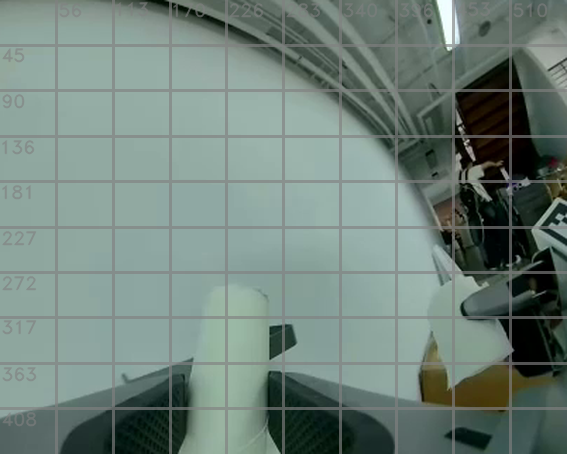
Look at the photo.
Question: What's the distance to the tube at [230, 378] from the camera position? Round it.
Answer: About 9 centimeters

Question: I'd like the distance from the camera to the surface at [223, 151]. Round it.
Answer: About 42 centimeters

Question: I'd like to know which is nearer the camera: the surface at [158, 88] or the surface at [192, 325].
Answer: The surface at [192, 325]

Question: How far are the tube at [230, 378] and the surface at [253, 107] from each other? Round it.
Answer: About 70 centimeters

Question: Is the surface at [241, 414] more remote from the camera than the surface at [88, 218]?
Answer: No

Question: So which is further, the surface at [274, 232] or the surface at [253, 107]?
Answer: The surface at [253, 107]

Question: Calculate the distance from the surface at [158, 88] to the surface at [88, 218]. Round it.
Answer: About 36 centimeters

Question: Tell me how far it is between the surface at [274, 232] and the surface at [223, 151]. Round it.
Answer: About 19 centimeters

